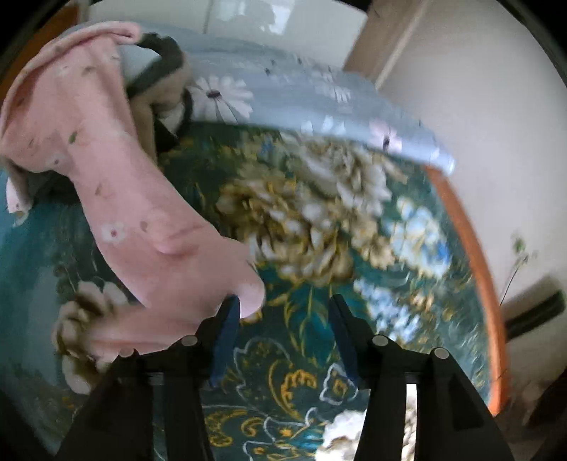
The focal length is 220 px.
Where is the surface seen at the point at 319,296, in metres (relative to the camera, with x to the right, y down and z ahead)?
(0.048, 0.070, 0.277)

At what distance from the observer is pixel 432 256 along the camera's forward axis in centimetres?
37.5

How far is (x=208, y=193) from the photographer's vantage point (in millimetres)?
316

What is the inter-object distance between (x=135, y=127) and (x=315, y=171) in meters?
0.342

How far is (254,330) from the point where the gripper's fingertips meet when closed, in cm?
12.7

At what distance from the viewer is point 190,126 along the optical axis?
0.383 m

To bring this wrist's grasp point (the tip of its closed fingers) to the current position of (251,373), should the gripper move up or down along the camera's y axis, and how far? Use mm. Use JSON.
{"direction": "down", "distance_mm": 106}

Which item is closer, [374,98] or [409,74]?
[374,98]

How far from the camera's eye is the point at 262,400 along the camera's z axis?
0.628 feet

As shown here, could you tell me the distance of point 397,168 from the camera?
0.514m

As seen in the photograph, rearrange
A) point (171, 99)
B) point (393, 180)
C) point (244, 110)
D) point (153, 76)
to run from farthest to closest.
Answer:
point (393, 180)
point (244, 110)
point (171, 99)
point (153, 76)

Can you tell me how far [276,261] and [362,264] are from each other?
0.136 meters

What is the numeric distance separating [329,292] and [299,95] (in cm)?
48.8

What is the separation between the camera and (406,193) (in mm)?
464

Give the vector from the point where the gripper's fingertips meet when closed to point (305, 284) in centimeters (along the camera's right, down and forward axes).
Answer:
(2.9, 1.9, 15.1)

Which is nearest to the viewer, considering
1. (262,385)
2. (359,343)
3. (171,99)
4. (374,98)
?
(359,343)

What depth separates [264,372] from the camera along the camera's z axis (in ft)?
0.687

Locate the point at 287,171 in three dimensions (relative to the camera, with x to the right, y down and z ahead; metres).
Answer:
(0.010, -0.130, 0.387)

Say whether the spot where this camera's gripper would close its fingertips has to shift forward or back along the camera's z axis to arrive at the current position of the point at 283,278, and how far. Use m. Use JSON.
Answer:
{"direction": "forward", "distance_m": 0.149}

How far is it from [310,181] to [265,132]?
0.165 metres

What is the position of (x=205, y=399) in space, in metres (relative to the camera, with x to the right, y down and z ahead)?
(-0.081, 0.167, 0.177)

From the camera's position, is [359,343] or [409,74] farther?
[409,74]

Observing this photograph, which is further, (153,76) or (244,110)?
(244,110)

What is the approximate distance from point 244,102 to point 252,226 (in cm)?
30.3

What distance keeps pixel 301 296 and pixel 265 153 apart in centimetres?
27.7

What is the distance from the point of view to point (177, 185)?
31.0 centimetres

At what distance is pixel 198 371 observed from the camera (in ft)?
0.214
